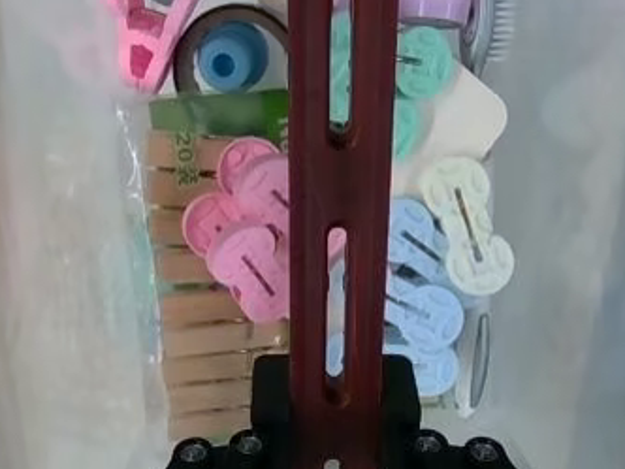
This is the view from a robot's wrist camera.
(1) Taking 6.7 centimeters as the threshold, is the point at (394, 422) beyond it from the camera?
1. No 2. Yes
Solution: 2
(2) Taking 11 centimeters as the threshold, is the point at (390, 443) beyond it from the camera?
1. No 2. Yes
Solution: 2
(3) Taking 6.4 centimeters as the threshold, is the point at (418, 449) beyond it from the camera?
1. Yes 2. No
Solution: 1
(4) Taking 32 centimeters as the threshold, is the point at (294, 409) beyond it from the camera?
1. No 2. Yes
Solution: 1
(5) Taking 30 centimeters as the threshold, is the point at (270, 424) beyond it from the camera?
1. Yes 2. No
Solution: 2
